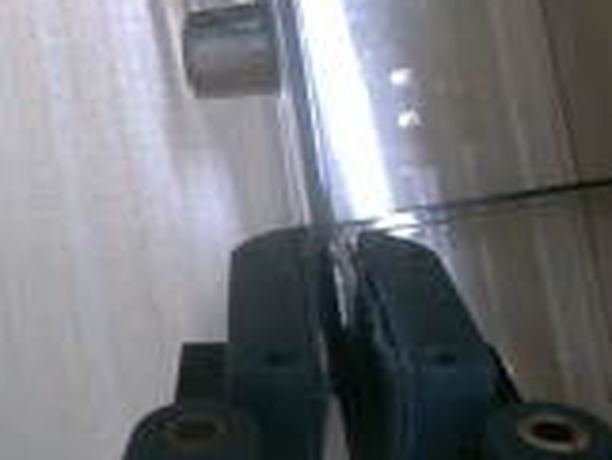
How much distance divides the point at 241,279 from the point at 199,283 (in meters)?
0.027

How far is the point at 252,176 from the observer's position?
0.363ft

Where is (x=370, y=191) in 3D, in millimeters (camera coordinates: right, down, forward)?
(8, -5, 102)

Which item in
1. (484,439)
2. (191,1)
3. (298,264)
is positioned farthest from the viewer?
(191,1)

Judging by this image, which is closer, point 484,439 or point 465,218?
point 484,439

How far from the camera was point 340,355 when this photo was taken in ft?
0.302

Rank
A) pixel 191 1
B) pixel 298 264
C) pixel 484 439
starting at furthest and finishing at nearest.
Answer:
pixel 191 1 → pixel 298 264 → pixel 484 439

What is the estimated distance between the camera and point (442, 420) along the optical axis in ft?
0.246

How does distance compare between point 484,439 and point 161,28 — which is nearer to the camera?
point 484,439

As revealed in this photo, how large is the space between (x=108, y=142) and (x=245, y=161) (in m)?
0.020

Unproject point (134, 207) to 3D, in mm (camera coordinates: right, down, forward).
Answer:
(-24, -3, 114)

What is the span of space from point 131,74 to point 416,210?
45mm

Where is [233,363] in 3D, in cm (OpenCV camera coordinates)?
(-0.7, 1.2, 7.5)

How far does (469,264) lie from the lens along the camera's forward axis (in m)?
0.103

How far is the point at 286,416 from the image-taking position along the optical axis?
0.247ft

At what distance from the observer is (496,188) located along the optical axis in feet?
0.364

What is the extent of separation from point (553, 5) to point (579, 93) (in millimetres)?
13

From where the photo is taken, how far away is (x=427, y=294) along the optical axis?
86 millimetres

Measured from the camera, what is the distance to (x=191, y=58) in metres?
0.087

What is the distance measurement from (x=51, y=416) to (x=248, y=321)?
0.143 feet

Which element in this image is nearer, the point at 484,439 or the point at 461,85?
the point at 484,439

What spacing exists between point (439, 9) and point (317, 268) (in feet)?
0.161

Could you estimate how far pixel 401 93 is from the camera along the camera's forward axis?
4.33 inches
